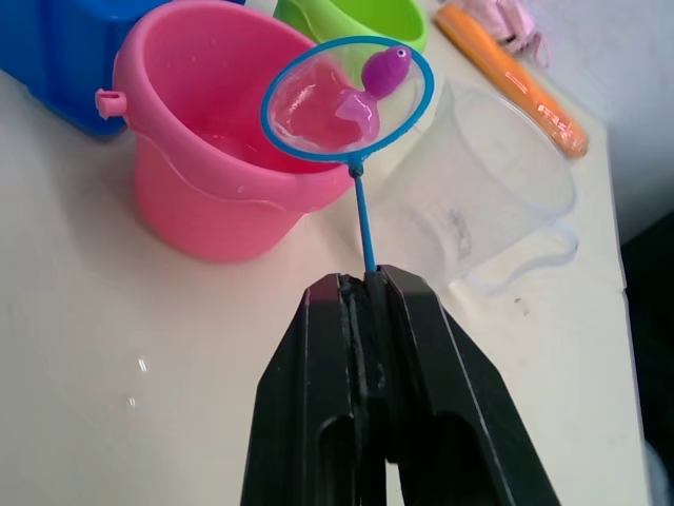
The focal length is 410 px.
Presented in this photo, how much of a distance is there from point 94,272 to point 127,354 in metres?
0.043

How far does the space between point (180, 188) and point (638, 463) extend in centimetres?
34.6

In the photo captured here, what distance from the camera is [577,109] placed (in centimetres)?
67.5

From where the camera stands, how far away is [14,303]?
17.0 centimetres

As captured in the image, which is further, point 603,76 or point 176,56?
point 603,76

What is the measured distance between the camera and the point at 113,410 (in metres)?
0.164

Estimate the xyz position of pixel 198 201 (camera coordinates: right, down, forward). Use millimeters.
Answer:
(-61, -21, 180)

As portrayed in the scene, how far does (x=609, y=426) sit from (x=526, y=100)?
460 mm

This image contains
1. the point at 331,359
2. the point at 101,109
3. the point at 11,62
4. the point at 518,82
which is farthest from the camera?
the point at 518,82

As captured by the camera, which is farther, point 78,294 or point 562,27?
point 562,27

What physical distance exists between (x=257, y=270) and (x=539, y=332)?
0.221 meters

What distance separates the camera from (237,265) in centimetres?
22.1

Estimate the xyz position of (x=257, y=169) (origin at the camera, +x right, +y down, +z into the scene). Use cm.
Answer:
(-3.3, -3.3, 16.8)

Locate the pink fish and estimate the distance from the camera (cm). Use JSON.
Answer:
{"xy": [387, 70], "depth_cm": 17.3}

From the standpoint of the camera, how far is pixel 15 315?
16.8 centimetres

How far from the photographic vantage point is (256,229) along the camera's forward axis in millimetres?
202

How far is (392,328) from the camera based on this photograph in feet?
0.227

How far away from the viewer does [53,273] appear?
0.599ft
